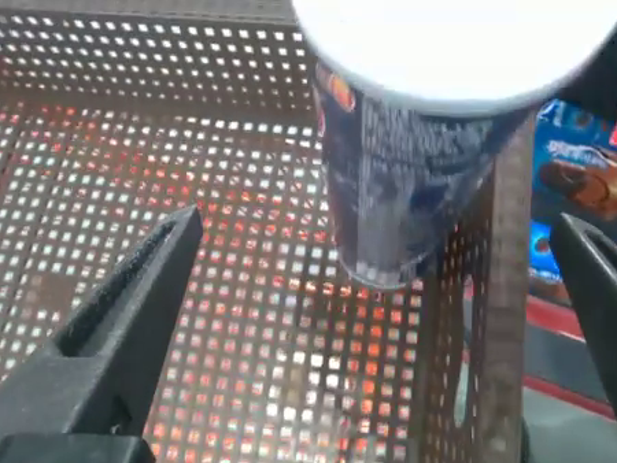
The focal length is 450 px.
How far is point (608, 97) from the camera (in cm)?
50.2
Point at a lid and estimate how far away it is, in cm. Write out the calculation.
Pixel: (451, 56)
Opposite edges: (320, 58), (590, 58)
Span in pixels = 590 - 320 = 270 px
Real span: about 5.4 cm
Depth = focal length * real span / span in pixels = 450 * 5.4 / 270 = 9.0 cm
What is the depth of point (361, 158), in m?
0.123
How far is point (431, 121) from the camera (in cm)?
9.5
